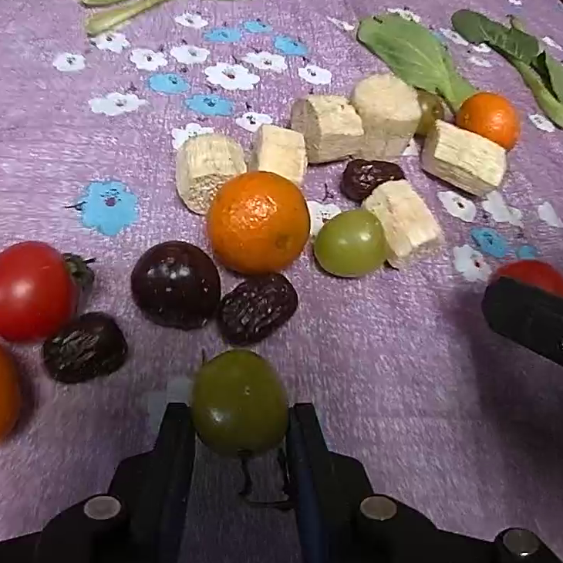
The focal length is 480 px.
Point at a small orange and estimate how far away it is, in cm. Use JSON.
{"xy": [487, 112], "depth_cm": 20.3}
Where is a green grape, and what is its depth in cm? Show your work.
Position in the image: (349, 245)
Edges: (315, 256), (383, 233)
Apparent span = sqrt((383 - 315)**2 + (256 - 233)**2) = 72 px
Actual span ~ 2.6 cm
Depth = focal length * actual span / apparent span = 480 * 2.6 / 72 = 17.3 cm
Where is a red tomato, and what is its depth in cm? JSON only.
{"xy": [28, 294], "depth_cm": 13.1}
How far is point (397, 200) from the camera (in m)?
0.169
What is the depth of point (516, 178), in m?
0.223
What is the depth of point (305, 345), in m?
0.160
